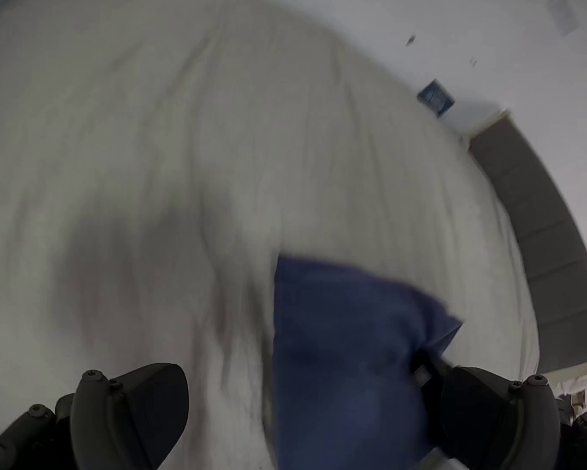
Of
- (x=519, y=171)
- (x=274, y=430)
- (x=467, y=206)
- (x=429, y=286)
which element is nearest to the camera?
(x=274, y=430)

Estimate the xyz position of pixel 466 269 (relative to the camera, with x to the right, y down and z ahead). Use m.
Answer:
(0.318, 0.061, 0.369)

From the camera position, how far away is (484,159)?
33.55 inches

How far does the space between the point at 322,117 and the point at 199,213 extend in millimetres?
218

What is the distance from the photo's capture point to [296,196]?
21.6 centimetres

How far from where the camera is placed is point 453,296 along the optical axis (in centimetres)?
31.0

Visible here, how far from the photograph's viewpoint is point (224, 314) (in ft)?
0.466

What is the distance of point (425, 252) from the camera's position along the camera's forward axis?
30.7 cm

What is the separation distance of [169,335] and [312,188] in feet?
0.571

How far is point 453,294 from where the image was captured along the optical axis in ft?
1.023

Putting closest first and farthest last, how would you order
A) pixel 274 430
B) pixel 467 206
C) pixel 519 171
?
pixel 274 430, pixel 467 206, pixel 519 171

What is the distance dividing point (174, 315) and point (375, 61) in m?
1.013

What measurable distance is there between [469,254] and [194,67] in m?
0.546

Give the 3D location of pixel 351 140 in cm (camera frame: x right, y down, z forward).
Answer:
(7.7, -12.9, 30.9)

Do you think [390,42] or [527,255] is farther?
[390,42]

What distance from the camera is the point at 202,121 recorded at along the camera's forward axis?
0.192 m

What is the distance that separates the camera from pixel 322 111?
0.300m

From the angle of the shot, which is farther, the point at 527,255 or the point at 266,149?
the point at 527,255

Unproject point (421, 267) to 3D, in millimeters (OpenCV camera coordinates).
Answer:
(165, 41, 284)

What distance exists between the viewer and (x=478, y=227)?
1.629 feet

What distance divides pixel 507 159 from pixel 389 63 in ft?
2.188

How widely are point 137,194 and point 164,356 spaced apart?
102 millimetres

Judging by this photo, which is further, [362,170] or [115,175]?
[362,170]
